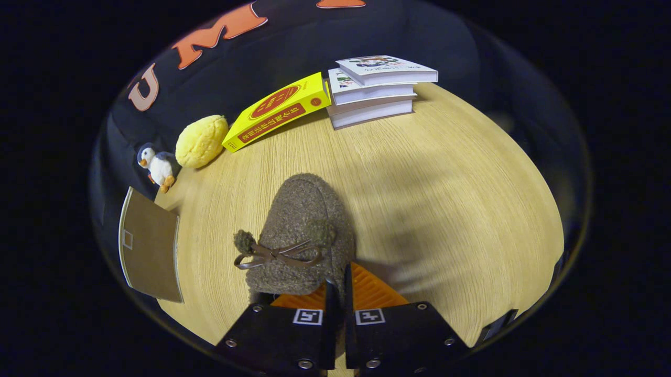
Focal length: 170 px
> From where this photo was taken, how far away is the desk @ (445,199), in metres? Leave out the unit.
0.177
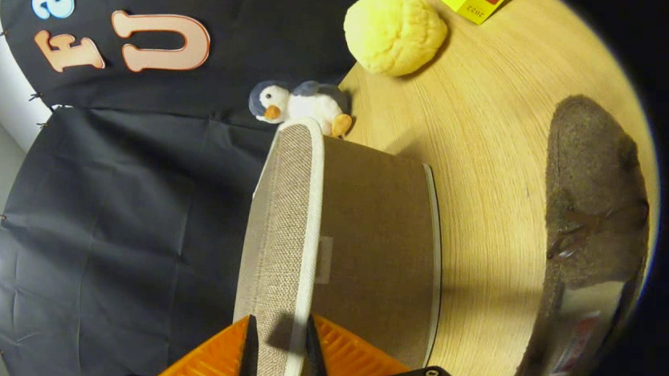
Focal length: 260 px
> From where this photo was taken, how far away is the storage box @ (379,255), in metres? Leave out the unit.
0.213
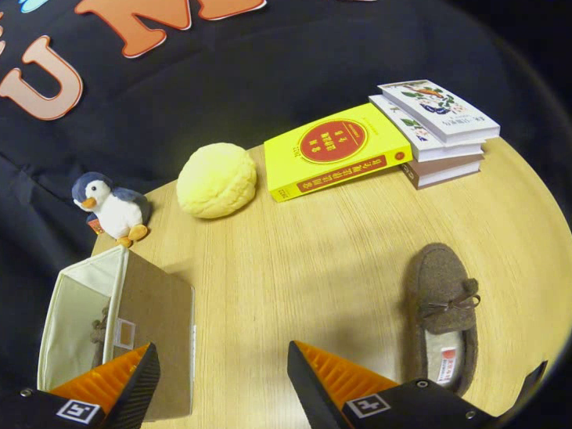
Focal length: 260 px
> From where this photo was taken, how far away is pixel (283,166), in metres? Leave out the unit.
0.482
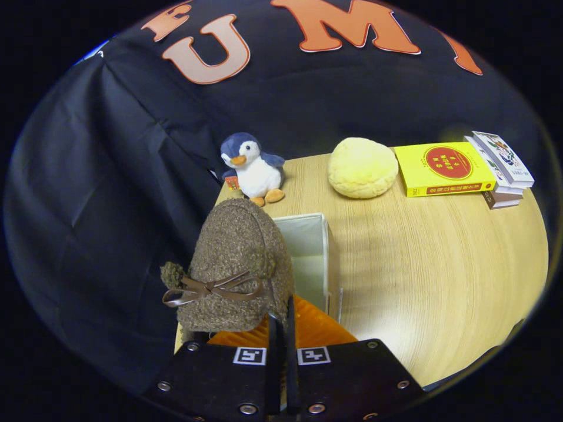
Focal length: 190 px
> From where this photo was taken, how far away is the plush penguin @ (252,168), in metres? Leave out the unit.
0.479
